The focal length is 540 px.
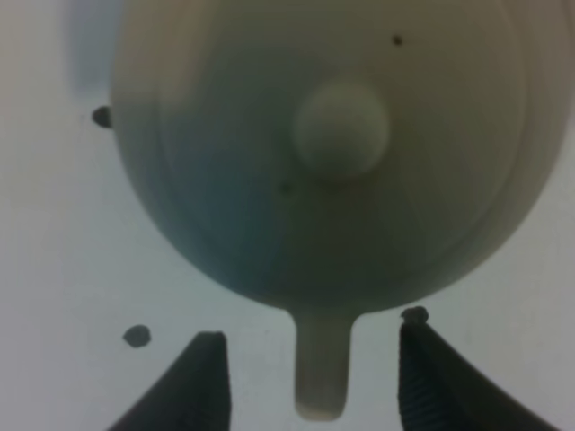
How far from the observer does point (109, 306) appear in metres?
0.177

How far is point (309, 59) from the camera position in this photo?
0.142 m

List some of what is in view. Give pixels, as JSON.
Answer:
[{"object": "brown teapot", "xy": [269, 179]}]

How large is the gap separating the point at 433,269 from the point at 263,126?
0.064m

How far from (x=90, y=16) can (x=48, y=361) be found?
0.113 metres

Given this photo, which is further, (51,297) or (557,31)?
(51,297)

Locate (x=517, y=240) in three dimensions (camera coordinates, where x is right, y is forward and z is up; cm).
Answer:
(6.5, 15.3, -0.6)

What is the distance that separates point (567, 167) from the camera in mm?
145

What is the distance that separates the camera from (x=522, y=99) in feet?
0.463

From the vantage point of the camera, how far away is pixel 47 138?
6.36 inches

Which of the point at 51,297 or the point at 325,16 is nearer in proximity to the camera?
the point at 325,16

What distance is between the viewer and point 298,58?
0.467ft

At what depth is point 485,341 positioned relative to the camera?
164mm

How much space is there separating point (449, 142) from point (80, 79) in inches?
4.10

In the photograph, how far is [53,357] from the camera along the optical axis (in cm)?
18.6

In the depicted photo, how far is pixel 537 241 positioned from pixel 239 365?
0.098 meters

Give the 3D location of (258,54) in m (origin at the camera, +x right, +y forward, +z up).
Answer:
(-0.007, 0.143, 0.043)
